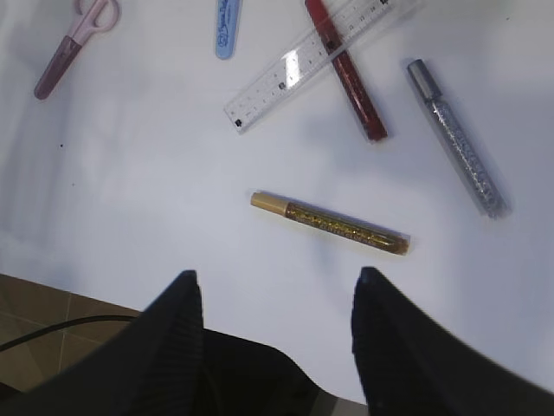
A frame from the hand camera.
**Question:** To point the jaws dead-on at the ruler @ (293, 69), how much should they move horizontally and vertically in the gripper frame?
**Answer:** 2.0 cm right, 2.0 cm up

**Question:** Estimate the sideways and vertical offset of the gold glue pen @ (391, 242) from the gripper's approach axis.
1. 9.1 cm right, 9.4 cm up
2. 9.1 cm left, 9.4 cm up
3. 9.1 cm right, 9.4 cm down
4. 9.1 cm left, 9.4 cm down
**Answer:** 3

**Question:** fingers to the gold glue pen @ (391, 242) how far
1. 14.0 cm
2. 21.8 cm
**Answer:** 2

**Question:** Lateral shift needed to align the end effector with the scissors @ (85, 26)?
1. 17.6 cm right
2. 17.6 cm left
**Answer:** 2

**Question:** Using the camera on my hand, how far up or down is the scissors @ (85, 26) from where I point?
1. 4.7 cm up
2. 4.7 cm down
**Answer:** 1

